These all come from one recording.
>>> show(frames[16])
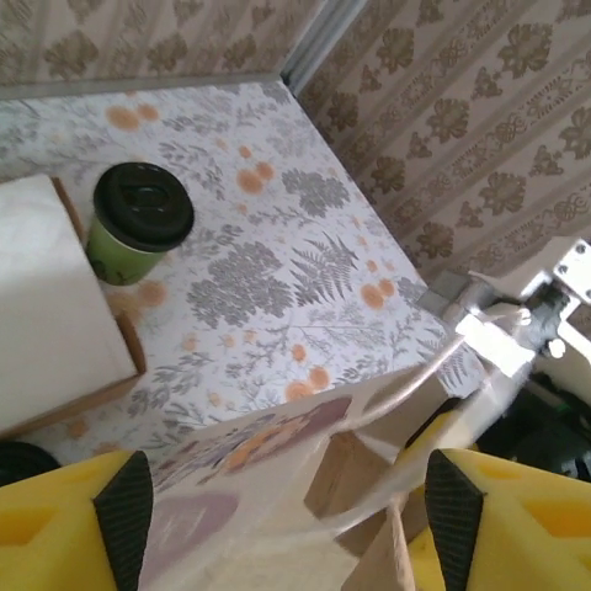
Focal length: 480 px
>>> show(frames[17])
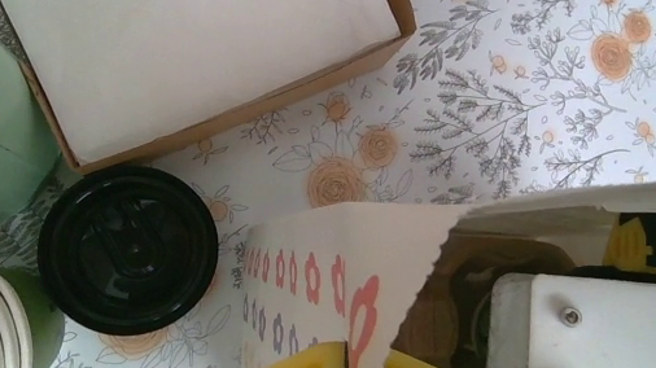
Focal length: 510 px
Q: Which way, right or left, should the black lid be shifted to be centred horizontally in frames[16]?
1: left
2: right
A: 2
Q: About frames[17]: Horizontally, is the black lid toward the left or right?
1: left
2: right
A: 1
